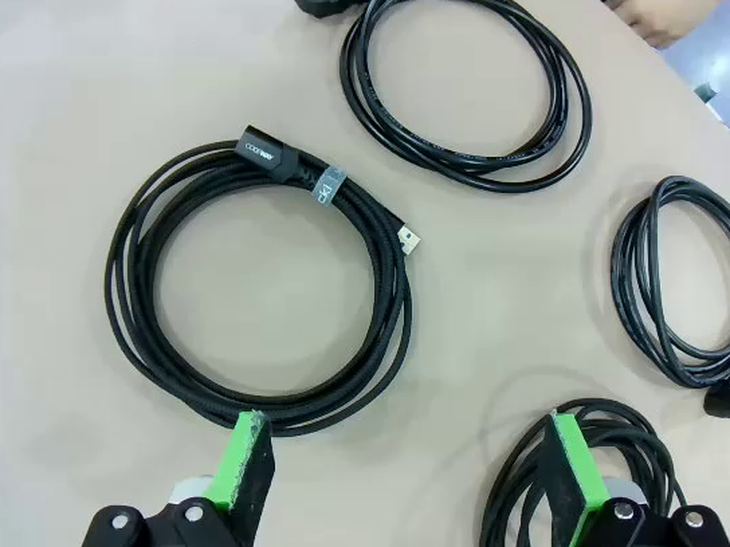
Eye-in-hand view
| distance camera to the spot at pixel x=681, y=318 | 280 millimeters |
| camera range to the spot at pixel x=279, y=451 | 236 millimeters |
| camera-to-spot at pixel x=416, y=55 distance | 286 millimeters |
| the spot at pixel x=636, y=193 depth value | 291 millimeters |
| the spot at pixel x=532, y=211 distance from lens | 277 millimeters |
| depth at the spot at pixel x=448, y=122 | 280 millimeters |
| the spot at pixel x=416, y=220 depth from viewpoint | 267 millimeters |
